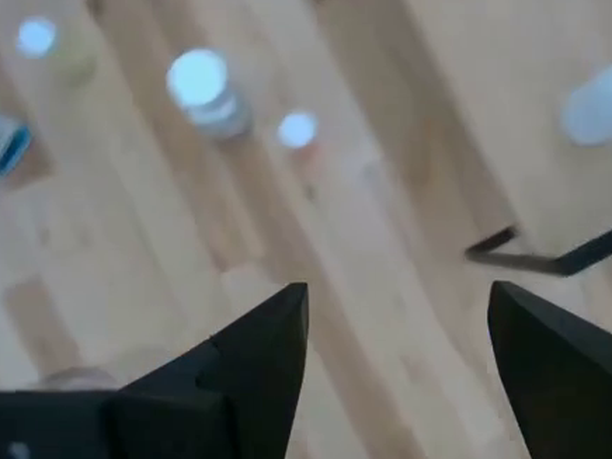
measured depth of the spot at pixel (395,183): 16 inches
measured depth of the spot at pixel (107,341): 16 inches
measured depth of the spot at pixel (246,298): 16 inches
